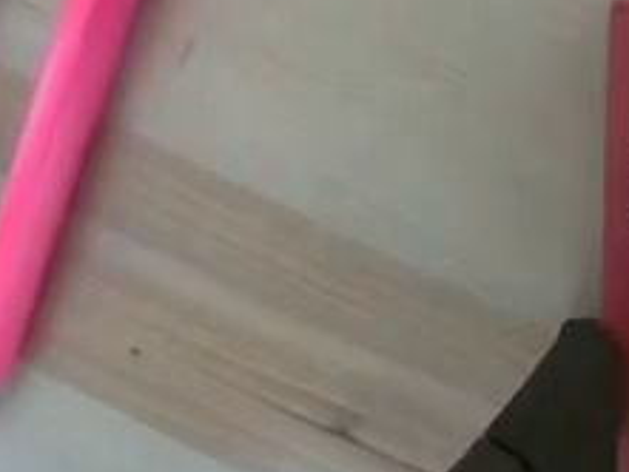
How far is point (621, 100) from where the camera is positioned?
92 mm

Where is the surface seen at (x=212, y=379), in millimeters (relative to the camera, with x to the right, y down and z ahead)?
(-12, 18, 122)

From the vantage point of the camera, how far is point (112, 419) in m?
0.13

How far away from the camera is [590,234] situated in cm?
10.0

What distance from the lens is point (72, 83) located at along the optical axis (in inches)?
4.28

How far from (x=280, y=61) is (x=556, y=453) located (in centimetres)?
5.4

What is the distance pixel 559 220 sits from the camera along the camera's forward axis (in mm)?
100

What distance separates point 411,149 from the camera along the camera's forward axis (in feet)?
0.34

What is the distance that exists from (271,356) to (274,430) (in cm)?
1.1

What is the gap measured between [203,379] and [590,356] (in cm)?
5.2

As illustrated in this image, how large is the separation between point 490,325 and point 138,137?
1.80 inches

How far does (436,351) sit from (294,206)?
0.02 m

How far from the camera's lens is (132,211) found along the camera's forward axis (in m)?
0.12

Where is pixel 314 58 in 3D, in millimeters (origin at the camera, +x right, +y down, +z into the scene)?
(0, -19, 103)

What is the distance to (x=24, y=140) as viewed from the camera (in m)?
0.11

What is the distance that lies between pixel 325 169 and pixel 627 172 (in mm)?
34

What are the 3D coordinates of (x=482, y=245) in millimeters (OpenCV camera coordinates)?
(19, 1, 104)

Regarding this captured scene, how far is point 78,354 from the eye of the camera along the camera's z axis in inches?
4.98

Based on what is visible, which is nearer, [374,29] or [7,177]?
[374,29]
